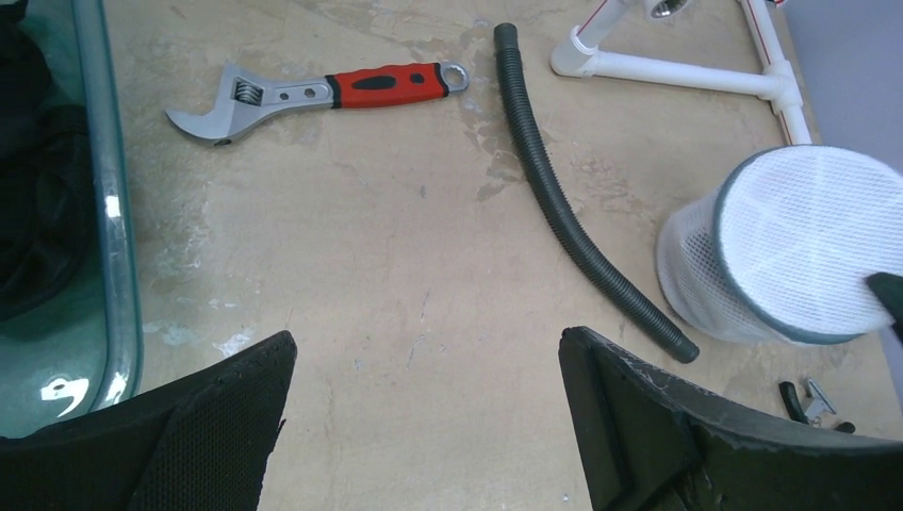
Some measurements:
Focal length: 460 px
Straight-line distance, gripper fingertips to the hose at (593, 265), in inches? Roughly is fine. Number only.

12

Fingertips: closer than 30 inches to the wrench? Write 1 for yes and 0 for no.

1

